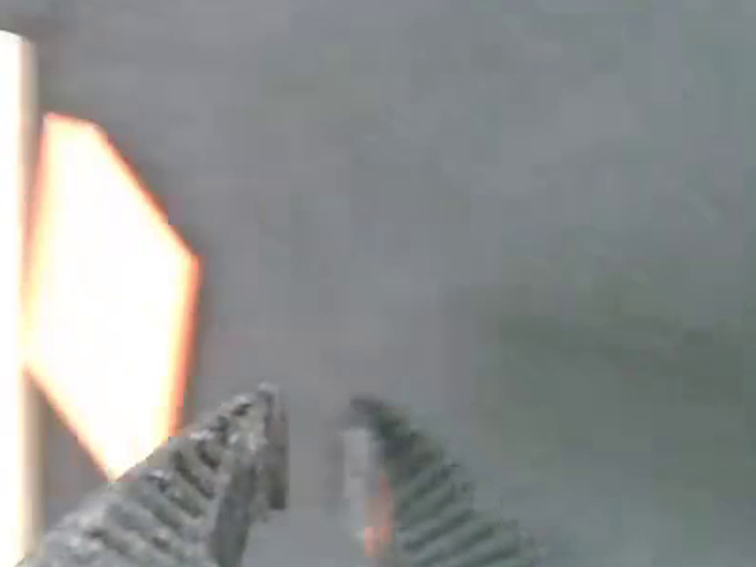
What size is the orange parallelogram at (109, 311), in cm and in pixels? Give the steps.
Actual span: about 6.4 cm
Edges: (96, 464), (123, 161)
Span in pixels = sqrt((123 - 96)^2 + (464 - 161)^2) = 304 px
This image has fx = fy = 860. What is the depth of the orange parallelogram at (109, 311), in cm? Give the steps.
Distance = focal length * actual span / span in pixels = 860 * 6.4 / 304 = 18.1 cm
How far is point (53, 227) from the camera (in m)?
0.18
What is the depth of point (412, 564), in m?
0.09
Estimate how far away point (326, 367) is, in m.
0.18
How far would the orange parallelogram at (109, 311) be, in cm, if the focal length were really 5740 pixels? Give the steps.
Distance = focal length * actual span / span in pixels = 5740 * 6.4 / 304 = 120.8 cm
